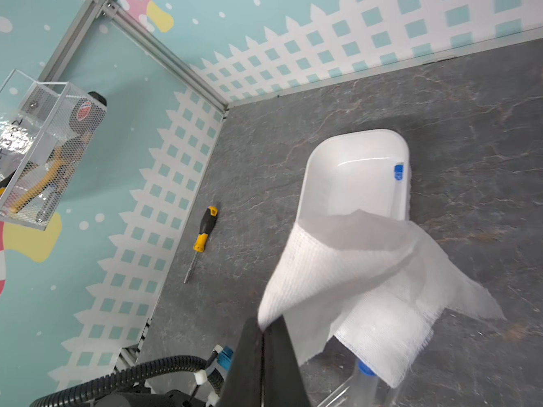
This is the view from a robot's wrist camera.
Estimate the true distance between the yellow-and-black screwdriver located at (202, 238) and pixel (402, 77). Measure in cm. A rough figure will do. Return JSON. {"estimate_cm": 54}
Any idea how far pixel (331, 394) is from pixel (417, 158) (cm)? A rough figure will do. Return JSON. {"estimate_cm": 35}
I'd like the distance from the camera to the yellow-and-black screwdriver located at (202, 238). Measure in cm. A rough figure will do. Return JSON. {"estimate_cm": 67}
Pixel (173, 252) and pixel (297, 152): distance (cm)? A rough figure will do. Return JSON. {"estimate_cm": 49}
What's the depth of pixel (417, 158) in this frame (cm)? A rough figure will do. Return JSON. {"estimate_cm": 45}
